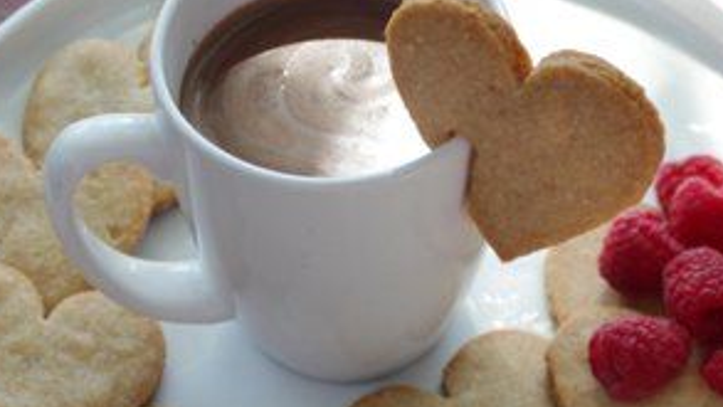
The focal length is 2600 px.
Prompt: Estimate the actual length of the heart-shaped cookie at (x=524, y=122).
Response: 63 millimeters

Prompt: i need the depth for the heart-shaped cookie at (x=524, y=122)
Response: 542 millimeters

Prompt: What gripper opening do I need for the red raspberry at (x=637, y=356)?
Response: 18 millimeters

